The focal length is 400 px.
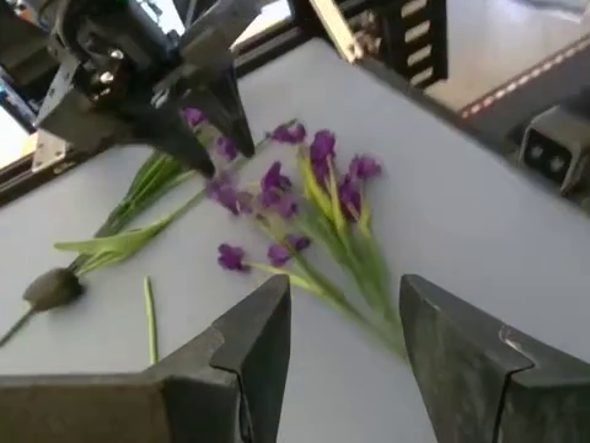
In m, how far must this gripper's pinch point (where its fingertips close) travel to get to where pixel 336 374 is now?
0.177

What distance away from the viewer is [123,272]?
39.4 centimetres

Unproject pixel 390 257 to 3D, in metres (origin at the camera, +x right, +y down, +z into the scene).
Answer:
(0.075, 0.028, 0.310)

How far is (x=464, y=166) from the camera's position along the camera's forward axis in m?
0.347

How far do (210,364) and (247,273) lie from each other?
28.6 centimetres

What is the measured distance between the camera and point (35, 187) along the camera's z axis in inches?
22.05

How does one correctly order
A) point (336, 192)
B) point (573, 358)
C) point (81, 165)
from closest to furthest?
point (573, 358) → point (336, 192) → point (81, 165)

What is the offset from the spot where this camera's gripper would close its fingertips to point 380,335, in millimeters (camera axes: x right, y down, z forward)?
(45, 58, 163)

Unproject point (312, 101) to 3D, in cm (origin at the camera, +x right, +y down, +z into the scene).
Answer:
(2.2, -14.6, 48.8)

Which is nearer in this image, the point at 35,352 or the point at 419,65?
the point at 35,352

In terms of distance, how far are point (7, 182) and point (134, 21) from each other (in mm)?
437

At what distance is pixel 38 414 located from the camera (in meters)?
0.037

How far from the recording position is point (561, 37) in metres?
1.900

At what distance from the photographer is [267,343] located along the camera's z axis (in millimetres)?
74

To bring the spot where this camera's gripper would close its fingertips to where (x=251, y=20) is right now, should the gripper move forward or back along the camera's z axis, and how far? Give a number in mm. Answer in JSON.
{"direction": "forward", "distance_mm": 127}

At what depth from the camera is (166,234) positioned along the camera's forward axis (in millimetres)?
411

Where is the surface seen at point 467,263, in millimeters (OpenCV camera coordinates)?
(126, 31, 285)

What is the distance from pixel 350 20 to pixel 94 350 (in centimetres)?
56.0

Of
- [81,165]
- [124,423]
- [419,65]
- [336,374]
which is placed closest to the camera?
[124,423]

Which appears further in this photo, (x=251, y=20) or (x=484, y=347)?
(x=251, y=20)

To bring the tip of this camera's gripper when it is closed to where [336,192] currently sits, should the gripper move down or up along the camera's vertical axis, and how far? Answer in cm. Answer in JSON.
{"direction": "up", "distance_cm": 4.5}

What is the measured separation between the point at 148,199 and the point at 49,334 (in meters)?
0.164

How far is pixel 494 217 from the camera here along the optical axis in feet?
0.995

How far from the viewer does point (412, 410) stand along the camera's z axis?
9.28 inches

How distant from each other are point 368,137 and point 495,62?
6.269ft

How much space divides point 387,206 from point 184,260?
0.637 ft

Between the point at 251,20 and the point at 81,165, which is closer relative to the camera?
the point at 251,20
